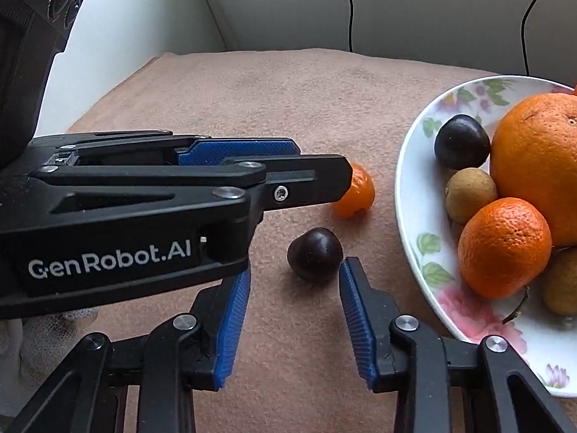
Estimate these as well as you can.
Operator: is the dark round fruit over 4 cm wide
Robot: no
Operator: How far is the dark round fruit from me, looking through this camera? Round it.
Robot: ~13 cm
